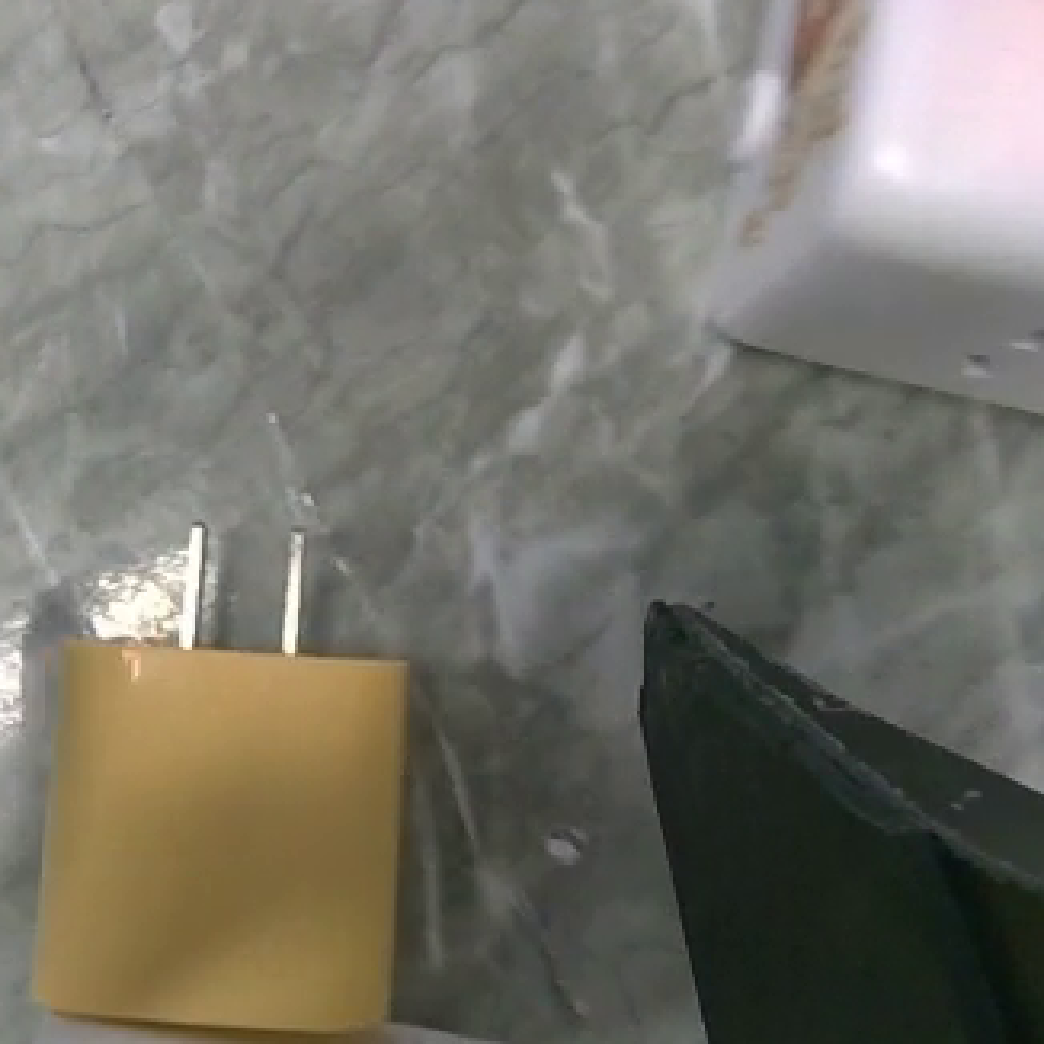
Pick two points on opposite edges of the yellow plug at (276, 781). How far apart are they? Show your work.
Actual size ≈ 4.0 cm
Opposite edges: (56, 769), (401, 788)
Size in the image = sqrt((401 - 56)^2 + (788 - 769)^2) = 346 px
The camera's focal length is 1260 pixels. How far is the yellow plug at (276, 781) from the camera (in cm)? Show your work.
Depth = focal length * actual size / size in the image = 1260 * 4.0 / 346 = 14.6 cm
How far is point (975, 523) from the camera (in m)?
0.17
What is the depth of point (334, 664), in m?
0.14
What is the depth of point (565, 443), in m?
0.17
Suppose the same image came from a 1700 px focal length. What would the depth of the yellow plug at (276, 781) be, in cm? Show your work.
Depth = focal length * actual size / size in the image = 1700 * 4.0 / 346 = 19.7 cm
